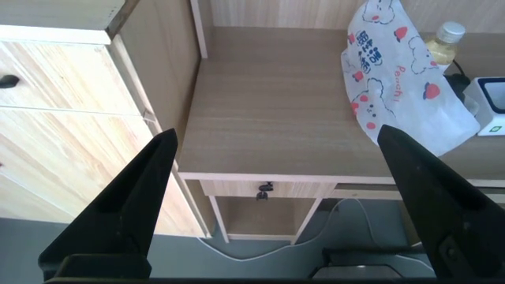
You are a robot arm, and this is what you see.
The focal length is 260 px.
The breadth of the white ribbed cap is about 4.0 centimeters.
